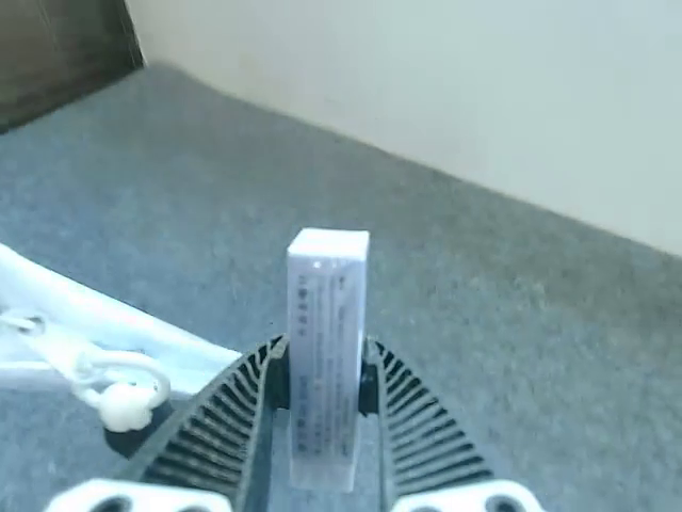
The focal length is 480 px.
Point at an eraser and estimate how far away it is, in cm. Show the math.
Pixel: (325, 332)
Edges: (289, 358), (361, 361)
Size in pixels = √((361 − 289)² + (361 − 358)²) = 72 px
Real size ≈ 1.8 cm
Depth = focal length × real size / size in pixels = 480 × 1.8 / 72 = 12.0 cm
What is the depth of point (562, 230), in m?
0.425
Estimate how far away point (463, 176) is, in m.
0.477
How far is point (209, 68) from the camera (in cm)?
60.5
